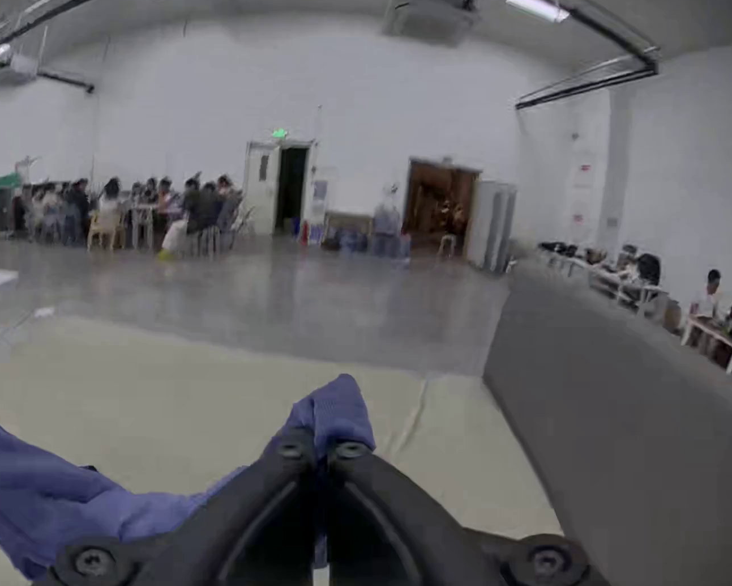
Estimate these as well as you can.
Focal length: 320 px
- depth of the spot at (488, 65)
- About 5.83 m
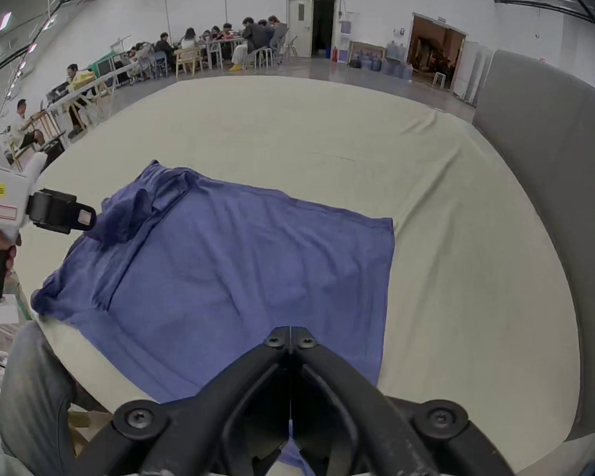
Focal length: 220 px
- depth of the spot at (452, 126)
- About 0.75 m
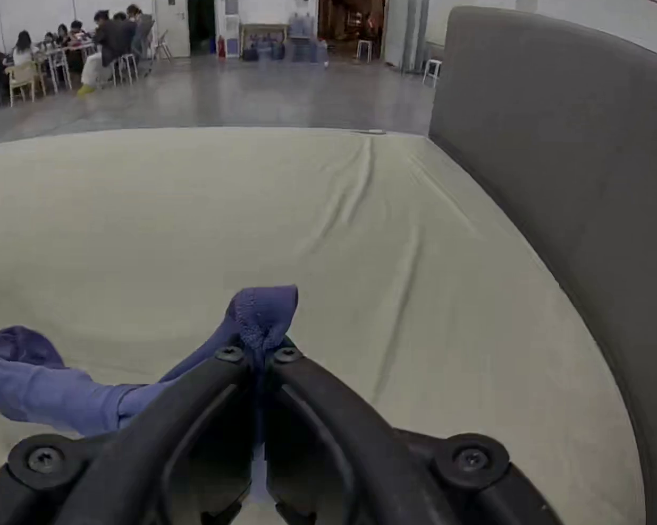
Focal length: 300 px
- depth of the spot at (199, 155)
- About 0.75 m
